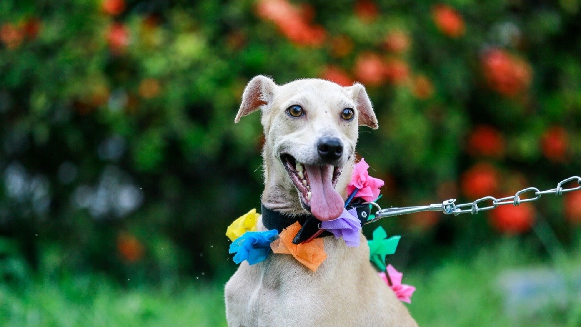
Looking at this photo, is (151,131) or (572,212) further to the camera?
(572,212)

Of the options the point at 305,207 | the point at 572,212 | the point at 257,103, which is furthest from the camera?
the point at 572,212

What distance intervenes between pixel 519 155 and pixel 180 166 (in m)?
4.41

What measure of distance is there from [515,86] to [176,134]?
4.29 metres

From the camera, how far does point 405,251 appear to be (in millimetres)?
8136

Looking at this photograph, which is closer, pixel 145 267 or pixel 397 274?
pixel 397 274

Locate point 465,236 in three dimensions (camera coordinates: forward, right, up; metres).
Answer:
(8.43, 2.37, -0.99)

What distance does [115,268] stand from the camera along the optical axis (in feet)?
22.8

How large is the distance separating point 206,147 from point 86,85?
4.15ft

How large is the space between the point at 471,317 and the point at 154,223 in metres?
3.41

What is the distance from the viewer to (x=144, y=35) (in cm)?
596

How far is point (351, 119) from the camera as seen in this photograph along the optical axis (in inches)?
129

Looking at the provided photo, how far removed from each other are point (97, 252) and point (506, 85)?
206 inches

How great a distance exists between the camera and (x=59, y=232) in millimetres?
6704

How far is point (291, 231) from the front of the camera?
9.85ft

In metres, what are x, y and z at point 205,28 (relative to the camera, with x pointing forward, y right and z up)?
(6.09, -0.84, 1.32)

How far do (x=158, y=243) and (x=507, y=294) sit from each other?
3.70 metres

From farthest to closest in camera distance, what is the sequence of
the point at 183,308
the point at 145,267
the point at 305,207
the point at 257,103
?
the point at 145,267 → the point at 183,308 → the point at 257,103 → the point at 305,207

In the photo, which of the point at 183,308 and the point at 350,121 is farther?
the point at 183,308

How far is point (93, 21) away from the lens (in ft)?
19.5

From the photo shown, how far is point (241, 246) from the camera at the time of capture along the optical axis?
2951 millimetres

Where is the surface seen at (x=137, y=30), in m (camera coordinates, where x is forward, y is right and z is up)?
(5.95, -1.47, 1.28)

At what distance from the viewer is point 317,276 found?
288 centimetres
